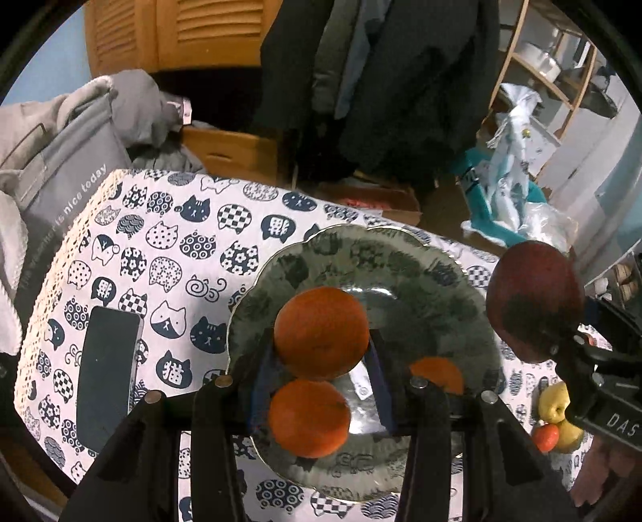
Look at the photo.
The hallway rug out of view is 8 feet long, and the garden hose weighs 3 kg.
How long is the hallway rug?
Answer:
The hallway rug is 8 feet long.
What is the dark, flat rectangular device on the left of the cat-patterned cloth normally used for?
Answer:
It is normally used for making calls, sending messages and going online.
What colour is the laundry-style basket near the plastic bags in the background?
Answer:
Teal.
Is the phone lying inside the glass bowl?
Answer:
No, it isn't.
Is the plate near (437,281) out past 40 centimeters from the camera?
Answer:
no
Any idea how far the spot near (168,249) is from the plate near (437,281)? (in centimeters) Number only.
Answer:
29.8
